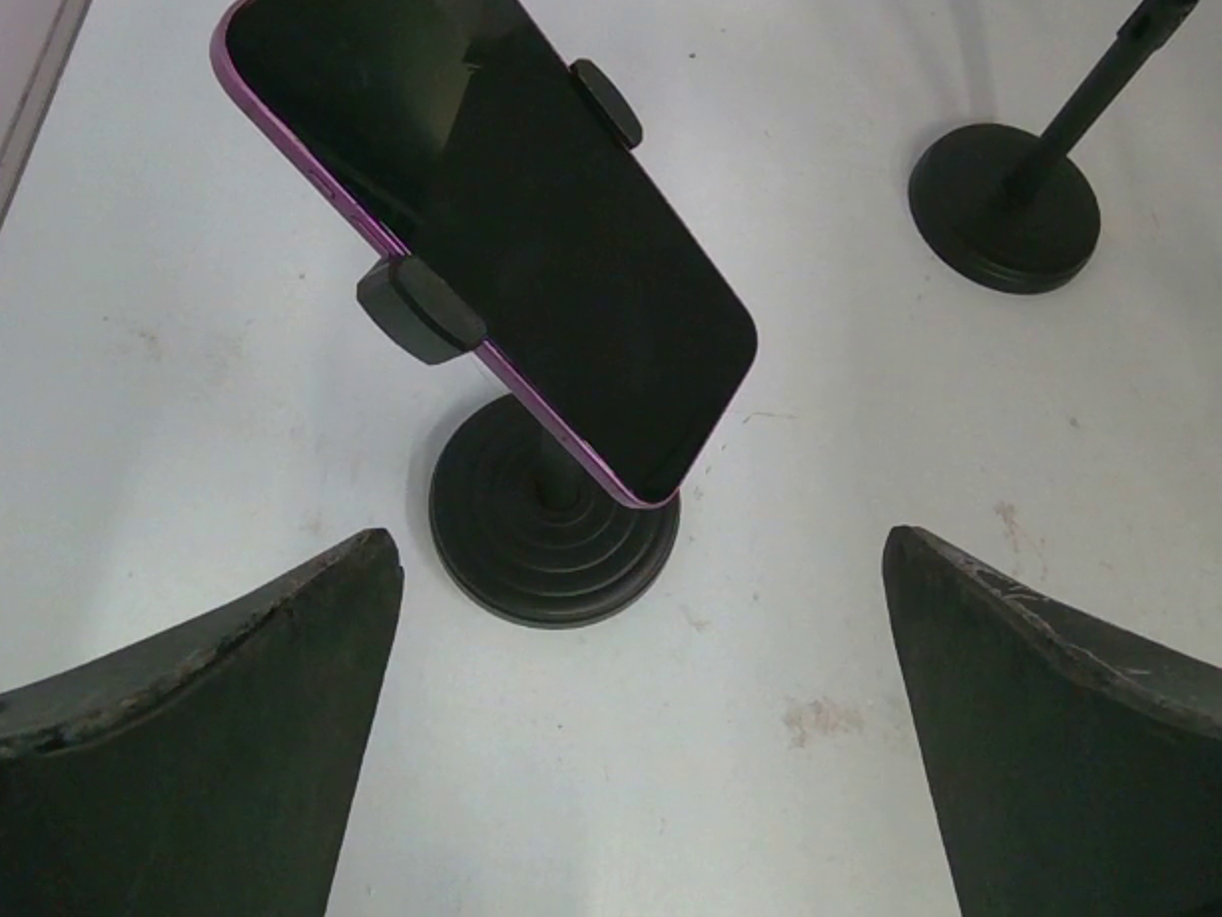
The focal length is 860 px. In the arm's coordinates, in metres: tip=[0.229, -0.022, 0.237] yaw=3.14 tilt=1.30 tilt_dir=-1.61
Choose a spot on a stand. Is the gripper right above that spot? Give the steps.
Stand: at (555, 557)
Where the gripper would land: (567, 702)
Offset right in the picture ≈ -0.008 m
Offset up in the picture ≈ 0.058 m
Picture right, in the arm's axes = (cos(yaw), sin(yaw)) = (cos(3.14), sin(3.14)) = (-1.000, 0.002)
Picture up, in the arm's axes = (-sin(yaw), cos(yaw)) = (-0.002, -1.000)
Move = offset right × picture right + offset up × picture up = -0.008 × (-1.000, 0.002) + 0.058 × (-0.002, -1.000) = (0.008, -0.058) m
Target = tip + move = (0.229, -0.022) + (0.008, -0.058) = (0.237, -0.080) m
Length of the move = √(0.008² + (-0.058)²) = 0.059 m
Lined up (within 0.02 m)? 0.059 ≥ 0.02, so no
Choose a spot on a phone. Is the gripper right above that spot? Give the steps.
Phone: at (383, 58)
Where the gripper would land: (567, 702)
Offset right in the picture ≈ -0.053 m
Offset up in the picture ≈ 0.103 m
Picture right, in the arm's axes = (cos(yaw), sin(yaw)) = (cos(3.14), sin(3.14)) = (-1.000, 0.002)
Picture up, in the arm's axes = (-sin(yaw), cos(yaw)) = (-0.002, -1.000)
Move = offset right × picture right + offset up × picture up = -0.053 × (-1.000, 0.002) + 0.103 × (-0.002, -1.000) = (0.053, -0.103) m
Target = tip + move = (0.229, -0.022) + (0.053, -0.103) = (0.282, -0.125) m
Length of the move = √(0.053² + (-0.103)²) = 0.116 m
Lined up (within 0.02 m)? 0.116 ≥ 0.02, so no
